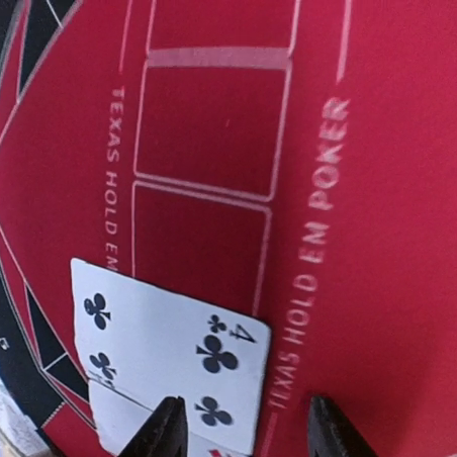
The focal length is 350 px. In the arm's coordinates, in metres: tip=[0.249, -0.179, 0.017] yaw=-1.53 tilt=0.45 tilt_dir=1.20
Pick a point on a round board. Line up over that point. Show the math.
Round board: at (338, 171)
Spot straight below the gripper: (261, 391)
Offset right in the picture: about 0.019 m
Offset up in the picture: about 0.069 m
Picture right, in the arm's axes = (cos(yaw), sin(yaw)) = (cos(-1.53), sin(-1.53)) = (0.041, -0.999)
Picture up, in the arm's axes = (-sin(yaw), cos(yaw)) = (0.999, 0.041)
Move = offset right * picture right + offset up * picture up = 0.019 * (0.041, -0.999) + 0.069 * (0.999, 0.041) = (0.070, -0.016) m
Goal = tip + move = (0.249, -0.179) + (0.070, -0.016) = (0.319, -0.195) m
Length of the move = sqrt(0.070^2 + (-0.016)^2) = 0.072 m
Already lined up (within 0.02 m)? 0.072 >= 0.02, so no
